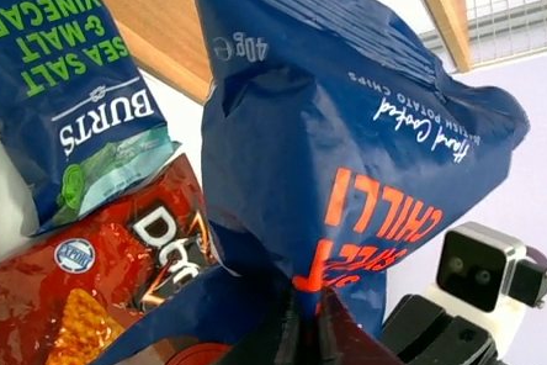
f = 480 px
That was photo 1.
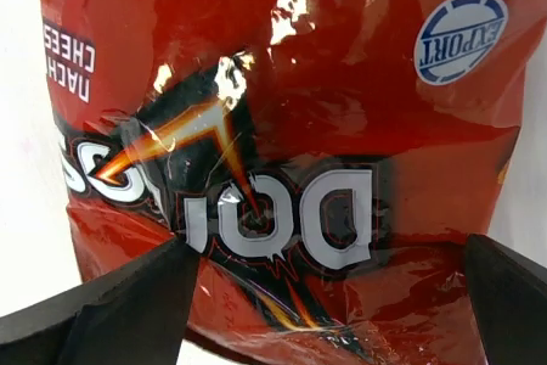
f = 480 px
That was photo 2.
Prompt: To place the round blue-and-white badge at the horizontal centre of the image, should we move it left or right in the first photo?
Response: right

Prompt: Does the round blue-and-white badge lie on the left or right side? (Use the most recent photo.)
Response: right

